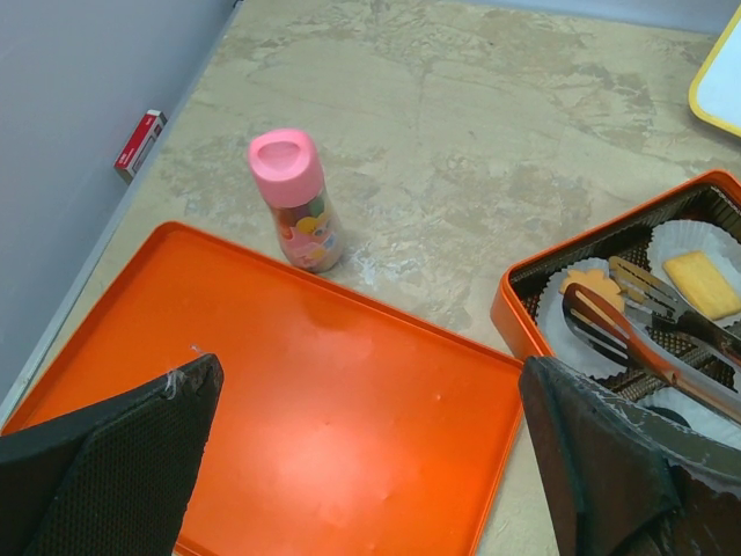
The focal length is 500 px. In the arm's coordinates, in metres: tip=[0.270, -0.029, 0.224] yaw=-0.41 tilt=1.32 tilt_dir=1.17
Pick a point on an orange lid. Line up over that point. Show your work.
Orange lid: at (365, 423)
Where the gripper would land: (400, 468)
Gap right in the image ≈ -0.026 m
Gap up in the image ≈ 0.029 m
Image right, in the arm's axes = (cos(yaw), sin(yaw)) = (cos(-0.41), sin(-0.41)) = (0.917, -0.399)
Image up, in the arm's axes = (-sin(yaw), cos(yaw)) = (0.399, 0.917)
Move = gap right × image right + gap up × image up = -0.026 × (0.917, -0.399) + 0.029 × (0.399, 0.917) = (-0.012, 0.037) m
New position = tip + move = (0.270, -0.029) + (-0.012, 0.037) = (0.258, 0.008) m
Distance to move = √((-0.012)² + 0.037²) = 0.039 m
Lined up before the move (within 0.02 m)? 0.039 ≥ 0.02, so no
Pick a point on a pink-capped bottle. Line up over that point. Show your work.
Pink-capped bottle: at (283, 155)
Where the gripper would land: (400, 468)
Gap right in the image ≈ -0.069 m
Gap up in the image ≈ 0.158 m
Image right, in the arm's axes = (cos(yaw), sin(yaw)) = (cos(-0.41), sin(-0.41)) = (0.917, -0.399)
Image up, in the arm's axes = (-sin(yaw), cos(yaw)) = (0.399, 0.917)
Move = gap right × image right + gap up × image up = -0.069 × (0.917, -0.399) + 0.158 × (0.399, 0.917) = (0.000, 0.172) m
New position = tip + move = (0.270, -0.029) + (0.000, 0.172) = (0.270, 0.143) m
Distance to move = √(0.000² + 0.172²) = 0.172 m
Lined up before the move (within 0.02 m)? 0.172 ≥ 0.02, so no
